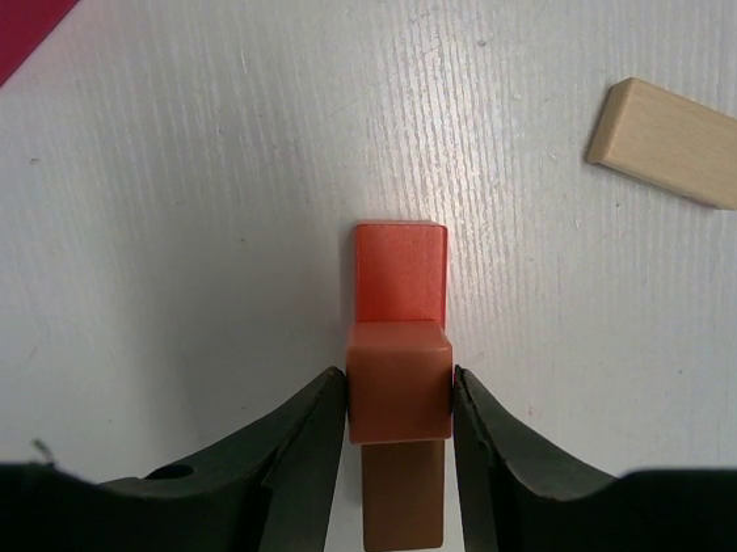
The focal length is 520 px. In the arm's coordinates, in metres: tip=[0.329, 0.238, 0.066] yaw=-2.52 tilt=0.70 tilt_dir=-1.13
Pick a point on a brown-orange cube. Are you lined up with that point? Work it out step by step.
Brown-orange cube: pixel (398, 359)
Where the gripper would land if lowered vertically: (398, 379)
Offset right in the image ~ -0.001 m
Offset up in the image ~ 0.008 m
Image right, in the arm's axes = (cos(yaw), sin(yaw)) = (cos(-2.52), sin(-2.52)) = (-0.813, -0.582)
Image up, in the arm's axes = (-sin(yaw), cos(yaw)) = (0.582, -0.813)
Move = offset right * image right + offset up * image up = -0.001 * (-0.813, -0.582) + 0.008 * (0.582, -0.813) = (0.005, -0.006) m
Goal = tip + move = (0.329, 0.238) + (0.005, -0.006) = (0.334, 0.232) m
Length of the move = sqrt(0.005**2 + (-0.006)**2) = 0.008 m
Lined up (within 0.02 m)? 0.008 < 0.02, so yes
